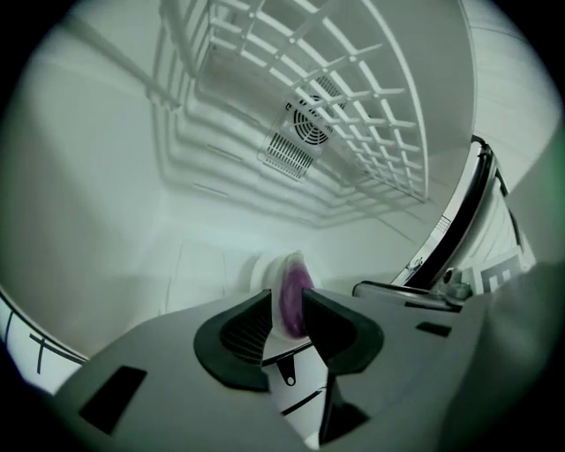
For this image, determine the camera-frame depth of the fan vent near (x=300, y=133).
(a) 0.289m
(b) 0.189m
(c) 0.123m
(b)

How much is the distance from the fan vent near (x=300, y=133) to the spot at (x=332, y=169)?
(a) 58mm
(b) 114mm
(b)

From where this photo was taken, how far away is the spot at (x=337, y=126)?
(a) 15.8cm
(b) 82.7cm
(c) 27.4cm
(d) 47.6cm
(a)

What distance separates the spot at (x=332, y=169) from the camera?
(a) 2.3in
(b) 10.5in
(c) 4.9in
(b)

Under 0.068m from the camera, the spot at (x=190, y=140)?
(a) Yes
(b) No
(b)

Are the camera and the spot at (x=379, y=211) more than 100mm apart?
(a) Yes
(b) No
(a)

